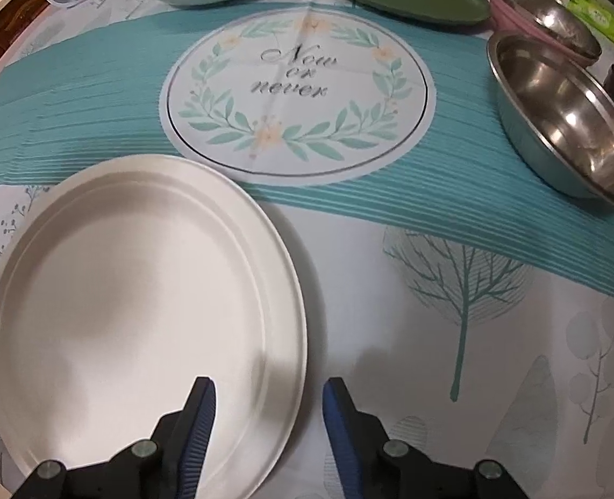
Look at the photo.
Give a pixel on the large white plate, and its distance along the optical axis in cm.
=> x=149, y=328, 16.3cm
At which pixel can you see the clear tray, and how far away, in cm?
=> This image doesn't seem to have a clear tray in it.
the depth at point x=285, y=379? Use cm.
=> 13.6cm
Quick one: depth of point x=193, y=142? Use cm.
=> 20.2cm
